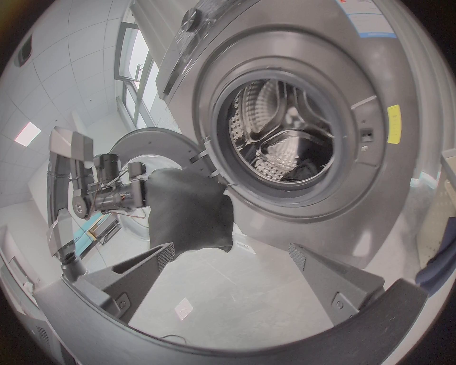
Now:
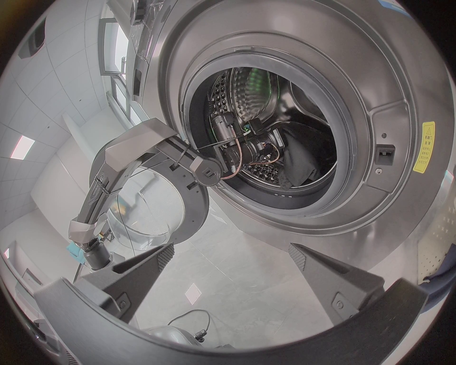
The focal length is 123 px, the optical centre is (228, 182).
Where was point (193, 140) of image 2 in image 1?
[215, 138]
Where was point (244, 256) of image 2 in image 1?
[247, 259]
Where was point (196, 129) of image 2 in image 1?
[218, 130]
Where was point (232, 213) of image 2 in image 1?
[238, 213]
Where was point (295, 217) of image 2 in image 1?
[301, 205]
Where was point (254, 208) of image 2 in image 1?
[263, 203]
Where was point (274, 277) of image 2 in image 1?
[278, 278]
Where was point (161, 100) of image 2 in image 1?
[192, 102]
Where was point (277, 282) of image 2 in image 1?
[281, 282]
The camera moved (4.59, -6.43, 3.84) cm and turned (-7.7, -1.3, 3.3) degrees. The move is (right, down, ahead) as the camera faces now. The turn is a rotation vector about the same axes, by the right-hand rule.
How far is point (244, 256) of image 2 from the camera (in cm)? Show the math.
In image 1: (247, 259)
Lens distortion: too large to triangulate
Estimated depth: about 53.1 cm
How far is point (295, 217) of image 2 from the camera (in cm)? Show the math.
In image 1: (301, 205)
Lens distortion: too large to triangulate
Estimated depth: about 24.0 cm
